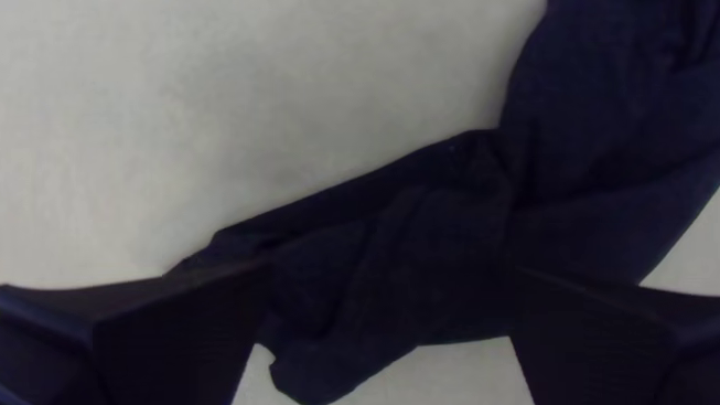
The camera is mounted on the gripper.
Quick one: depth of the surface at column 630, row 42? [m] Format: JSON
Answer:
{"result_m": 0.12}
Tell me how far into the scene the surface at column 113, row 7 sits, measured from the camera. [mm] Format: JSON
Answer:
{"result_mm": 160}
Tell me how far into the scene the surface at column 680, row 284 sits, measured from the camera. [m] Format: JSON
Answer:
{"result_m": 0.17}
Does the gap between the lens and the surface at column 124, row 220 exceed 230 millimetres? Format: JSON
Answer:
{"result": false}
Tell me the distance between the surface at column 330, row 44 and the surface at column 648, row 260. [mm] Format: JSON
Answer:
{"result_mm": 172}
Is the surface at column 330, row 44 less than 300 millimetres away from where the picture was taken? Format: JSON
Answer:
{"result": true}
